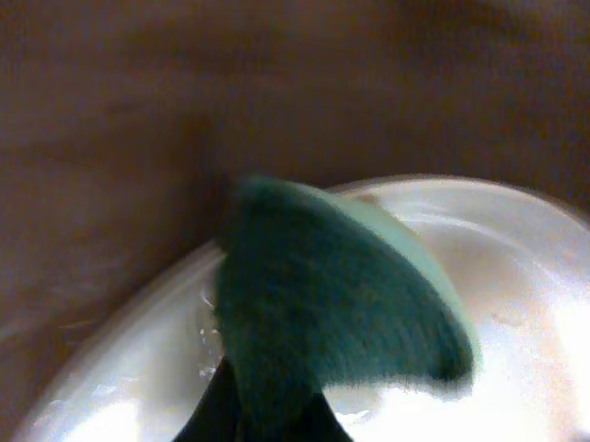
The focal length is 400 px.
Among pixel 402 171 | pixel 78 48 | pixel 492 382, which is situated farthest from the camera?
pixel 492 382

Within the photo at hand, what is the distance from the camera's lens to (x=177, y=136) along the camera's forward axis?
0.264 ft

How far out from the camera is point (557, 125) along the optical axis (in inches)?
4.34

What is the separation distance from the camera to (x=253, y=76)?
83 mm

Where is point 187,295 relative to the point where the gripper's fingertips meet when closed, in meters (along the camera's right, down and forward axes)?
(-0.016, -0.017, -0.006)

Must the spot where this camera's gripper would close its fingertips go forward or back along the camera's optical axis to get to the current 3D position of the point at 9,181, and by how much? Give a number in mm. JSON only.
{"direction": "back", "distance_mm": 23}

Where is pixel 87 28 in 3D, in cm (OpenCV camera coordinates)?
(-3.9, -3.6, 7.2)

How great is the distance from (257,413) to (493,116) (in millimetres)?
89

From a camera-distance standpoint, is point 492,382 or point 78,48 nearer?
point 78,48

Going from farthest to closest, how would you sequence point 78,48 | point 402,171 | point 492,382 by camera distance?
point 492,382 → point 402,171 → point 78,48

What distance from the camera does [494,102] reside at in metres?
0.103

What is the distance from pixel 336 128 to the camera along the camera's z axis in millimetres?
91

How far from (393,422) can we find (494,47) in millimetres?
101

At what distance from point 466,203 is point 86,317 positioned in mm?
93

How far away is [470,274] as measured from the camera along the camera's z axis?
110 mm

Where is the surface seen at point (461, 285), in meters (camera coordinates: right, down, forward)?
(0.044, 0.017, 0.110)

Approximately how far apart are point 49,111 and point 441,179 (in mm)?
87

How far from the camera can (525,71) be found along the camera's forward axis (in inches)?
4.10

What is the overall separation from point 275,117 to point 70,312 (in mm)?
60

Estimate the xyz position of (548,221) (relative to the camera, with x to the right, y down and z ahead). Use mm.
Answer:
(69, 0, 114)

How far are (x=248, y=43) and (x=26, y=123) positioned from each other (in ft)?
0.151

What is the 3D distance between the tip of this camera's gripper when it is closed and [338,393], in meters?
0.023

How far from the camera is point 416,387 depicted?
0.359ft

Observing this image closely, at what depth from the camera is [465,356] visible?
4.49 inches

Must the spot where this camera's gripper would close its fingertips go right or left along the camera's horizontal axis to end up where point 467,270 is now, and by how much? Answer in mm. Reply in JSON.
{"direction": "right", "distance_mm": 54}

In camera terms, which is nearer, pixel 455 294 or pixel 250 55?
pixel 250 55

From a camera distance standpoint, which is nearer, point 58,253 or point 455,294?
point 58,253
